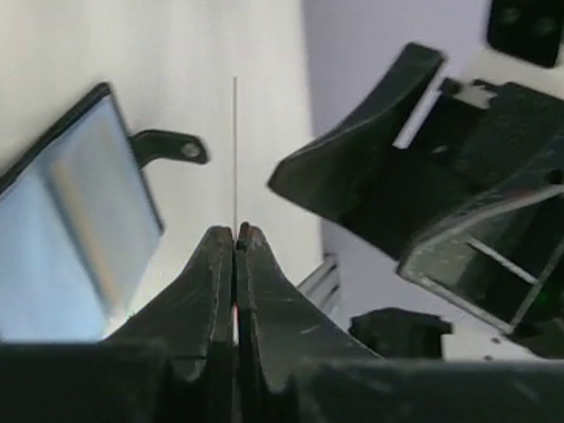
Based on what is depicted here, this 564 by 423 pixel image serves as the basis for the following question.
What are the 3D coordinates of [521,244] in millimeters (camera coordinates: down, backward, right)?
(13, -256, 97)

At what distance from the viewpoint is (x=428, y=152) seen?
305 mm

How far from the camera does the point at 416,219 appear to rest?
0.293 m

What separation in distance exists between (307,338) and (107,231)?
0.809 feet

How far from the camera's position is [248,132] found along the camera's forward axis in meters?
0.556

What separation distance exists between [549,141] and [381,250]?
0.290 ft

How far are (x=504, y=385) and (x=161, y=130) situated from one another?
35.8 cm

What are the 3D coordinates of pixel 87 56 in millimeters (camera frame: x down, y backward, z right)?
(-83, -313, -105)

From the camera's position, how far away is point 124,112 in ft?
1.138

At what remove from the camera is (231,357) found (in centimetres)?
7.6

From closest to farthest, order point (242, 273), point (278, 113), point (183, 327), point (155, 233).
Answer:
point (183, 327), point (242, 273), point (155, 233), point (278, 113)

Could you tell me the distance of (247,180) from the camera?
0.546 meters

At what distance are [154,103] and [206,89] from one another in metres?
0.091

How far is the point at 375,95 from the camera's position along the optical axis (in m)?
0.293

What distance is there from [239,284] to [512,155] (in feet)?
0.683

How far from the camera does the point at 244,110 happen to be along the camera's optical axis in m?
0.549

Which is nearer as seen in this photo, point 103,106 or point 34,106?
point 34,106

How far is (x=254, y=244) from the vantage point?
0.129 meters

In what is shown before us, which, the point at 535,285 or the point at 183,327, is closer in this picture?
the point at 183,327

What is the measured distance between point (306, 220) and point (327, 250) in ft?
0.510

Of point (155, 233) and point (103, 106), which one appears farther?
point (155, 233)

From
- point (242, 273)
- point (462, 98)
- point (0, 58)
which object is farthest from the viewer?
point (462, 98)

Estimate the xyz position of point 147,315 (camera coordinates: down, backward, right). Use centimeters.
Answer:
(1.5, -9.0, -2.0)
